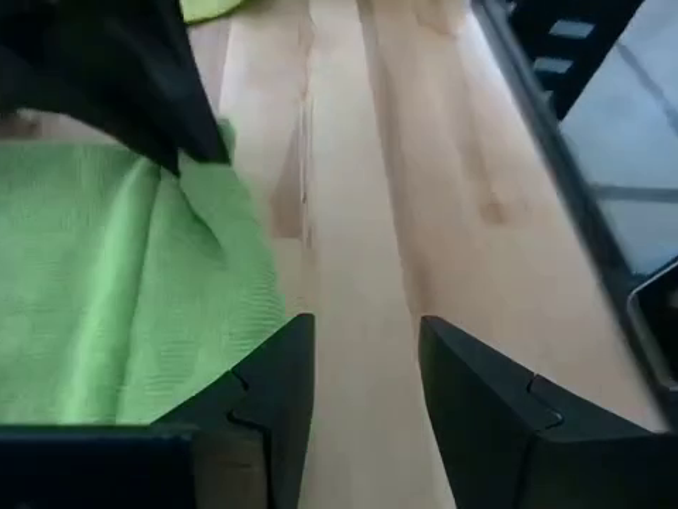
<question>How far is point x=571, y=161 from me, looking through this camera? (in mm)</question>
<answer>~269 millimeters.</answer>
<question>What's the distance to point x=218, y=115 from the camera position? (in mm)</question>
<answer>~242 millimeters.</answer>
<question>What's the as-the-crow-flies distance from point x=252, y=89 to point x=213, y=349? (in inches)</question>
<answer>~6.4 inches.</answer>
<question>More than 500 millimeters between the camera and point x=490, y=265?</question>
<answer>No.</answer>
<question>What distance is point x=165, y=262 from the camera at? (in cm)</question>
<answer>~17.4 centimeters.</answer>
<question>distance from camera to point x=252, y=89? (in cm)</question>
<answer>~26.0 centimeters.</answer>
